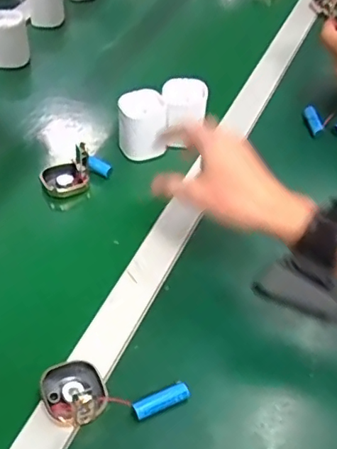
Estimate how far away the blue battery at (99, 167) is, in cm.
66.8
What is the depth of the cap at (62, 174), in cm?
65.6
